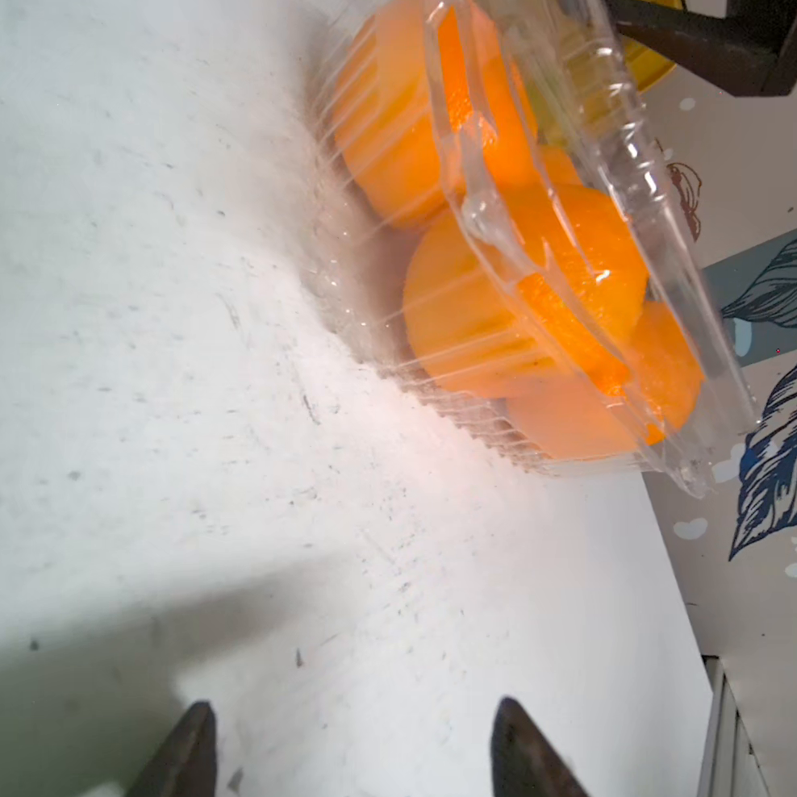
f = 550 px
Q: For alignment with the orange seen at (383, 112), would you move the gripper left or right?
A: right
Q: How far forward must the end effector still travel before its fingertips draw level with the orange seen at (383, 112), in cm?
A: 12.7 cm
